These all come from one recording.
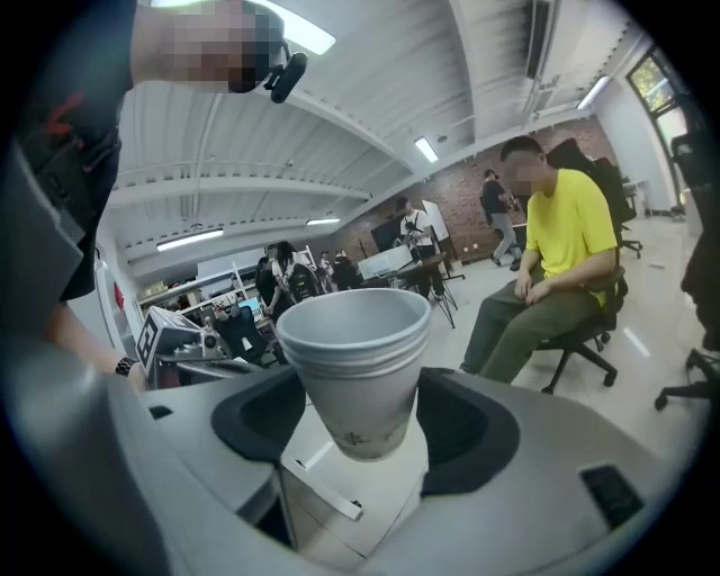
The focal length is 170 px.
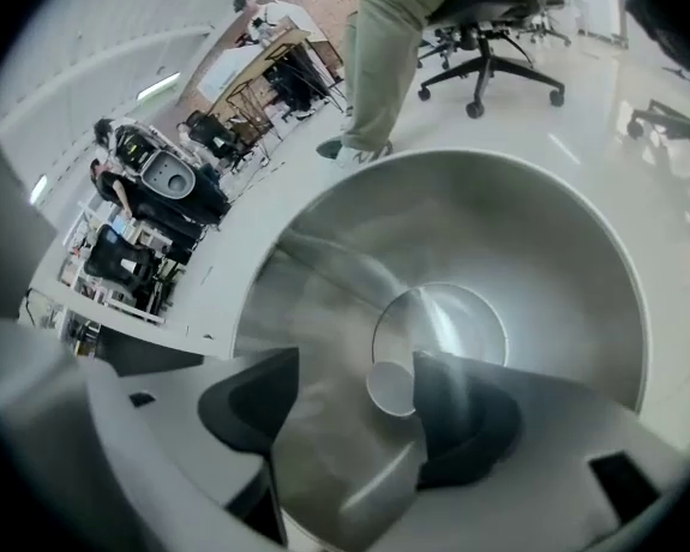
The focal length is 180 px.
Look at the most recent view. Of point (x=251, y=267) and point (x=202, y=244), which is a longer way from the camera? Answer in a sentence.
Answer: Between point (x=251, y=267) and point (x=202, y=244), the greater distance from the camera belongs to point (x=202, y=244).
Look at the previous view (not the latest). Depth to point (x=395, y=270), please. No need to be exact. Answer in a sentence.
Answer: Measured from the camera, point (x=395, y=270) is 6 feet away.
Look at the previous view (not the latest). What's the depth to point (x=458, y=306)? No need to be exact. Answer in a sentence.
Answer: From where the picture was taken, point (x=458, y=306) is about 7 feet away.
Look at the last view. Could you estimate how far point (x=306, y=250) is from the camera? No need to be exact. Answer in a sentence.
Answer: The depth of point (x=306, y=250) is 1 foot.
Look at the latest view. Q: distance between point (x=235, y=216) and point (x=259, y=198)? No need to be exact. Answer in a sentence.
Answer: As the crow flies, point (x=235, y=216) to point (x=259, y=198) is 1 foot.
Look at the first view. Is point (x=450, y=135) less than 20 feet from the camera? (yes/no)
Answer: yes
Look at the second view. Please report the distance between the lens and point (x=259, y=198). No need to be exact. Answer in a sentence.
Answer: From the look of it, point (x=259, y=198) is 4 feet from the camera.
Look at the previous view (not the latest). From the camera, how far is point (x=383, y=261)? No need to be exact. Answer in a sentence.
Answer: The distance from the camera to point (x=383, y=261) is 6 feet.
